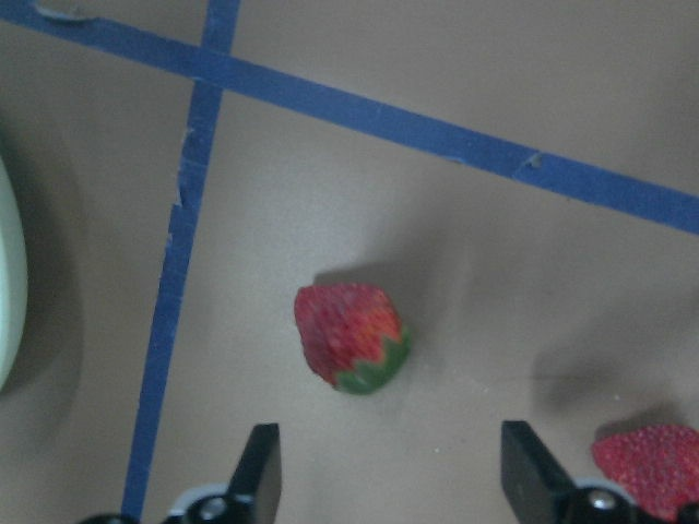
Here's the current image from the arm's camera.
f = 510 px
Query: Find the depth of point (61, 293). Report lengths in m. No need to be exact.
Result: 0.19 meters.
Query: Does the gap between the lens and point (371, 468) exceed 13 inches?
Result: No.
